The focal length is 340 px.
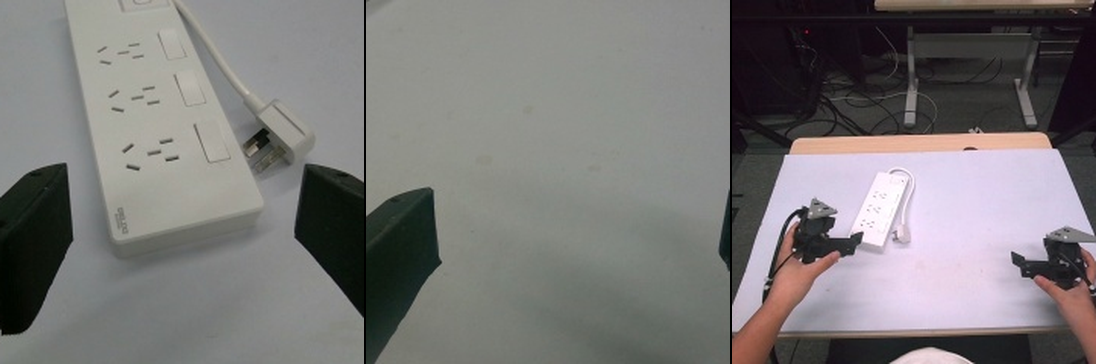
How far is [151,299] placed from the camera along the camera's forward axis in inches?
7.15

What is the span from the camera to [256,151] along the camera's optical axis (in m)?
0.228

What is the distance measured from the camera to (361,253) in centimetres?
8.1

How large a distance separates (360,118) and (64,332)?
0.243m

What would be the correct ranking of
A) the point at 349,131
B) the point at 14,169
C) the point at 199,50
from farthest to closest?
the point at 199,50 > the point at 349,131 > the point at 14,169

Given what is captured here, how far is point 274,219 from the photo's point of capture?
0.209 m

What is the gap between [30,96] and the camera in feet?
0.801

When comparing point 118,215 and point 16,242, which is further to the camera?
point 118,215

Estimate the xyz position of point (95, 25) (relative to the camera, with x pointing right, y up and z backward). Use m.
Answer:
(-0.066, 0.118, -0.250)

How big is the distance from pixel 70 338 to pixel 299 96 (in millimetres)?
225

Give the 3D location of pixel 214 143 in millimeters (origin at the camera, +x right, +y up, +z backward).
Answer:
(19, 23, -203)

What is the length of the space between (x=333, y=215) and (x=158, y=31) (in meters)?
0.210

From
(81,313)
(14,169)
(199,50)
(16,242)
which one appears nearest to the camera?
(16,242)

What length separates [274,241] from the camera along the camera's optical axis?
20.3cm

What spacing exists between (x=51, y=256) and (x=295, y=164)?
0.185 m

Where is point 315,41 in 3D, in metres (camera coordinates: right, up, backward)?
(0.113, 0.120, -0.292)

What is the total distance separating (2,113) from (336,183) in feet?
0.754

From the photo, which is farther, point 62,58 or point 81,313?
point 62,58

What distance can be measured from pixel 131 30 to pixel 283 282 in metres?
0.204

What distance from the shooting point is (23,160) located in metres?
0.218

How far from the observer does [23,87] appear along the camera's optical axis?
248mm

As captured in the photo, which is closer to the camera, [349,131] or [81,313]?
[81,313]

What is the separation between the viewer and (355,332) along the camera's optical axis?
181mm
